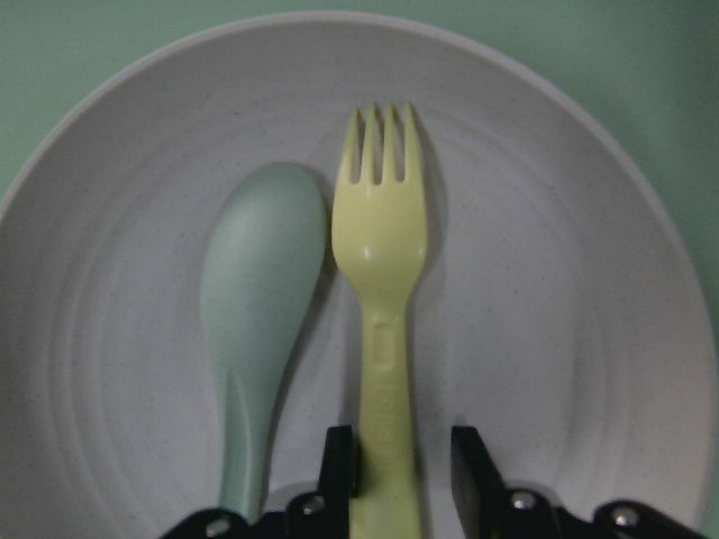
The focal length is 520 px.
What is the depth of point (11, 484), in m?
0.149
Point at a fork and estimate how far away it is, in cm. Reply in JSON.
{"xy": [378, 216], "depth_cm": 14.0}
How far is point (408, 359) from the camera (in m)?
0.151
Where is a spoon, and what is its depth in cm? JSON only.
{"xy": [265, 249], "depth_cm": 14.2}
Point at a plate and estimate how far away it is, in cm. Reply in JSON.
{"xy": [560, 334], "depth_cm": 14.4}
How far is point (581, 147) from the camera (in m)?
0.127
